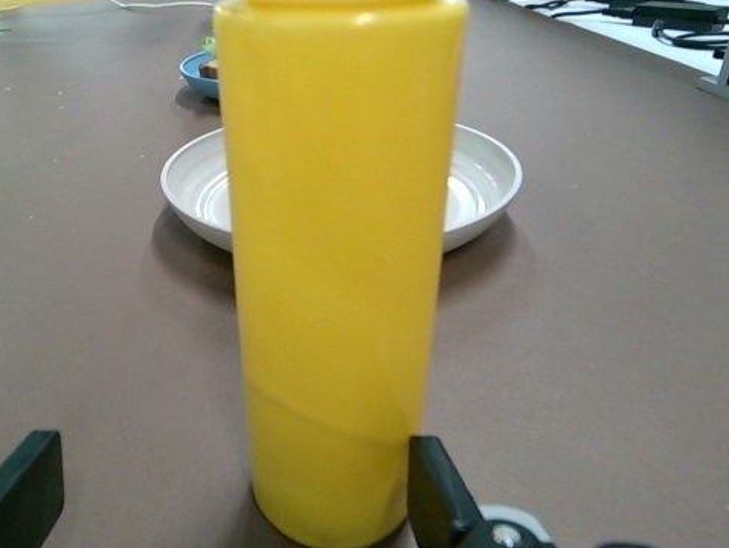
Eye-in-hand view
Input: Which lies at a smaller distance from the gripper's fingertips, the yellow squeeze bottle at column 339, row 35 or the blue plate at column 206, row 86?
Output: yellow squeeze bottle
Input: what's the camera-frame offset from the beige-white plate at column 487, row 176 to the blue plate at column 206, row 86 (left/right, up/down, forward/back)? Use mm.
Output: left: 185, up: 102, forward: 204
